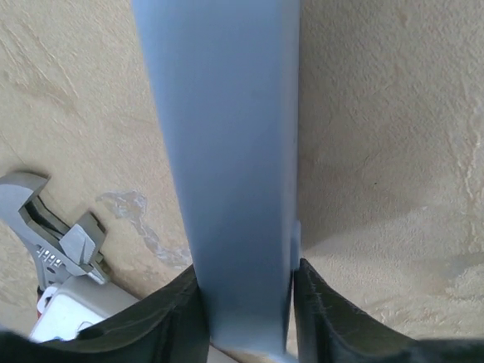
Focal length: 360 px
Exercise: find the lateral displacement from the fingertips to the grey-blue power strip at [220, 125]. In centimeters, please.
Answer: Left 0.3 cm.
